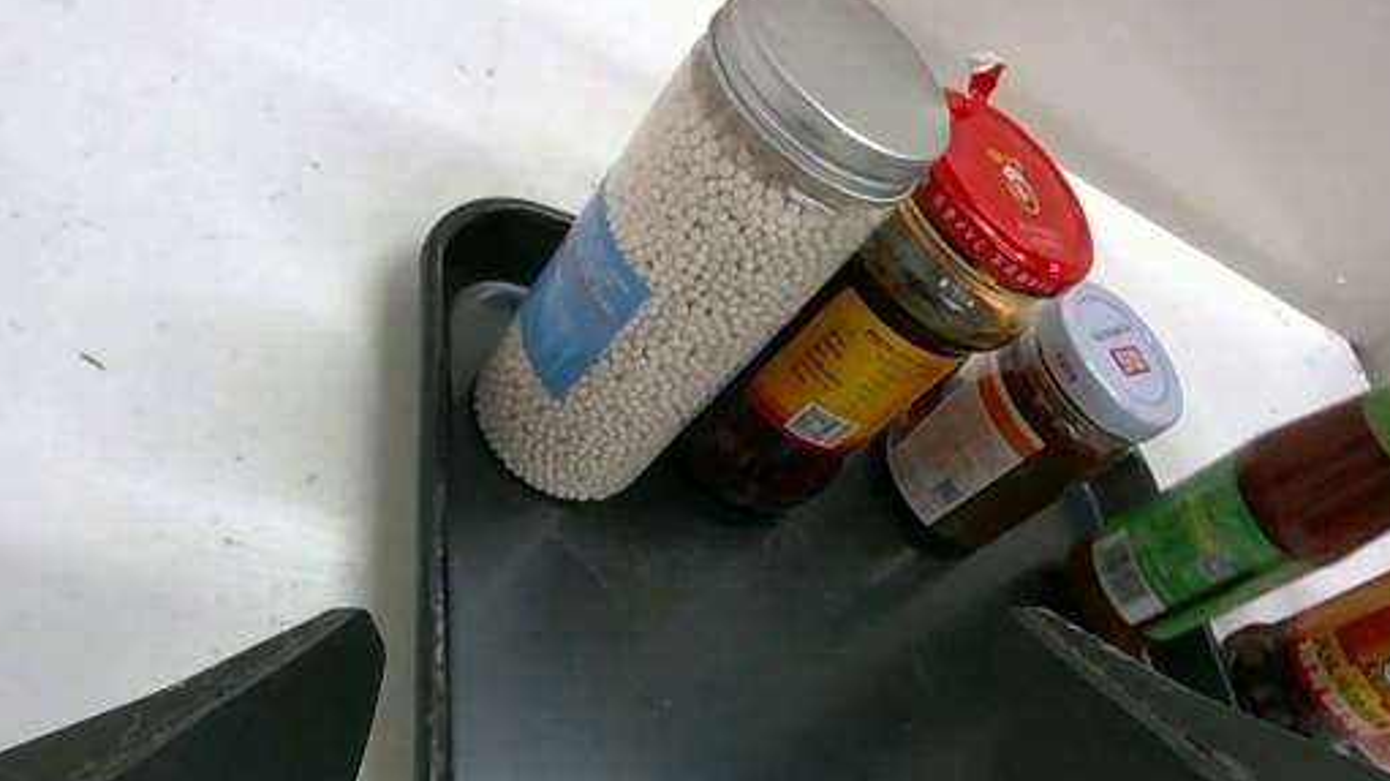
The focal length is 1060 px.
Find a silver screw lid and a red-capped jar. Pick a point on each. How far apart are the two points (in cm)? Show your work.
Silver screw lid: pixel (811, 63), depth ≈ 21.9 cm
Red-capped jar: pixel (988, 240), depth ≈ 26.1 cm
Offset in the image plane ≈ 5.4 cm
Depth offset = 26.1 − 21.9 = 4.2 cm
Distance = √(offset in the image plane² + depth offset²) = √(5.4² + 4.2²) = 6.8 cm
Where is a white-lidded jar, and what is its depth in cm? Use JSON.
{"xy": [801, 118], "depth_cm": 21.4}
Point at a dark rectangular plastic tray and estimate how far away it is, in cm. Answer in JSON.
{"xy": [711, 779], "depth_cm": 30.1}
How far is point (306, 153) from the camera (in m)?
0.333
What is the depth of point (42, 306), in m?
0.261
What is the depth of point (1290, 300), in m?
0.841
